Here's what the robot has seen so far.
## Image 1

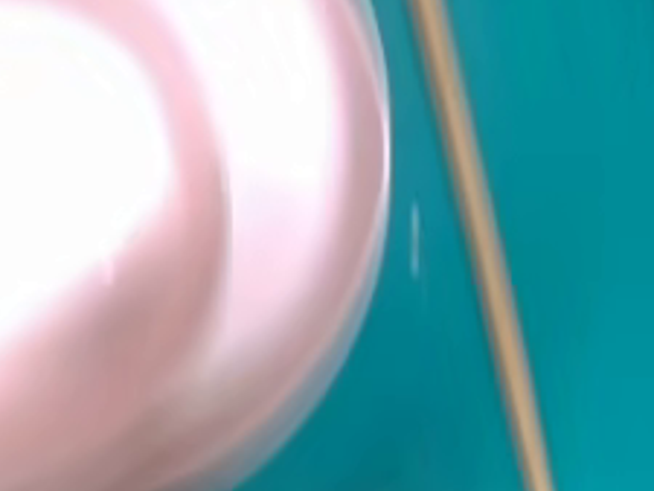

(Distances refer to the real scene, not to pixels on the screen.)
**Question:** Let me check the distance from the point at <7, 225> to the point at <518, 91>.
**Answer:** 13.9 centimetres.

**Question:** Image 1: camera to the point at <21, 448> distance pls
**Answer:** 24.6 centimetres.

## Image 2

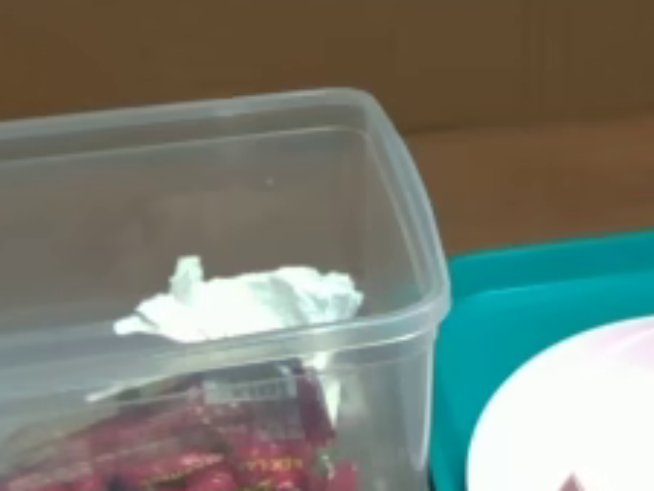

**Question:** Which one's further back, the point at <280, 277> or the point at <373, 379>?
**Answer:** The point at <280, 277>.

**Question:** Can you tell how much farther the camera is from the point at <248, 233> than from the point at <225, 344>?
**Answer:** 17.6 centimetres.

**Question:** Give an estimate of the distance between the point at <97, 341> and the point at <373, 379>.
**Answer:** 20.9 centimetres.

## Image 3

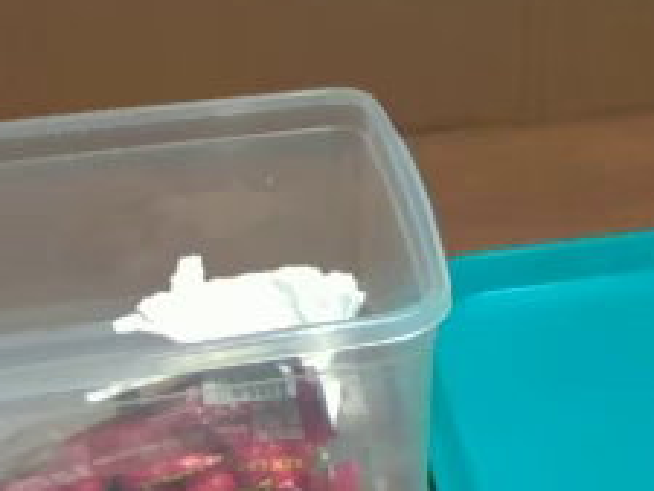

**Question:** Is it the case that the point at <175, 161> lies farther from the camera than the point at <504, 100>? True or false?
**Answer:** False.

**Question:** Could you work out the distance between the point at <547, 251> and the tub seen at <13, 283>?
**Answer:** 24.3 centimetres.

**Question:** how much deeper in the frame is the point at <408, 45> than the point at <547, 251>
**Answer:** 15.4 centimetres.

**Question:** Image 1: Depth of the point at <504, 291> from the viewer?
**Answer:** 25.9 centimetres.

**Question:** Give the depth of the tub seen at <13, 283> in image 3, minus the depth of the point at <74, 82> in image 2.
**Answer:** -17.3 centimetres.

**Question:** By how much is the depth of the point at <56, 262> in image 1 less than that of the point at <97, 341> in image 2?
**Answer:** 18.2 centimetres.

